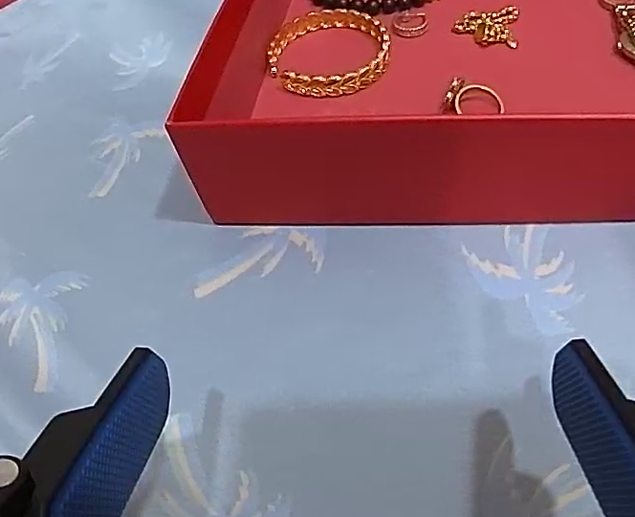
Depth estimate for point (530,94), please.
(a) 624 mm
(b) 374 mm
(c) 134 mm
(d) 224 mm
(d) 224 mm
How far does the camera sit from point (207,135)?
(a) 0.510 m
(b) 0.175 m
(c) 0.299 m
(b) 0.175 m
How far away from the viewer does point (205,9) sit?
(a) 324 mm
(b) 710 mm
(a) 324 mm
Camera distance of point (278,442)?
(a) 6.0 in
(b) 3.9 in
(a) 6.0 in
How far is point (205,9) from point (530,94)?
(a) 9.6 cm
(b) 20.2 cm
(b) 20.2 cm
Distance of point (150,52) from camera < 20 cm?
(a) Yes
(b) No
(b) No
